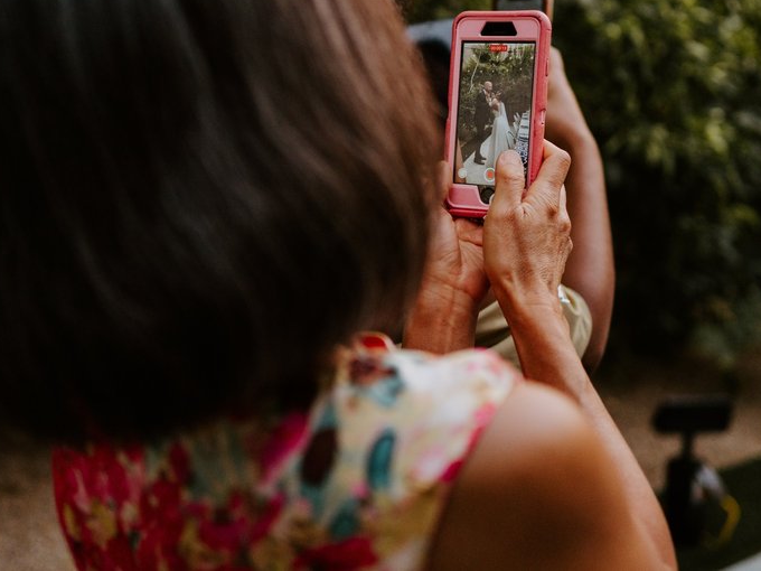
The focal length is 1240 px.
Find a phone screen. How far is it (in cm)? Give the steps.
Pixel: (492, 106)
Opposite edges: (478, 186), (505, 41)
Size in pixels = √((505 - 478)² + (186 - 41)²) = 147 px
Physical size ≈ 10.4 cm
Distance = focal length · physical size / size in pixels = 1240 · 10.4 / 147 = 87.7 cm
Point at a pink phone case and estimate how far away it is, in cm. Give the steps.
Pixel: (472, 34)
Opposite edges: (470, 215), (513, 11)
Size in pixels = √((513 - 470)² + (215 - 11)²) = 208 px
Physical size ≈ 14.7 cm
Distance = focal length · physical size / size in pixels = 1240 · 14.7 / 208 = 87.6 cm
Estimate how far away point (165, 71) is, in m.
0.593
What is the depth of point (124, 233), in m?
0.598
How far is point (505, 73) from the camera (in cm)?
87.8
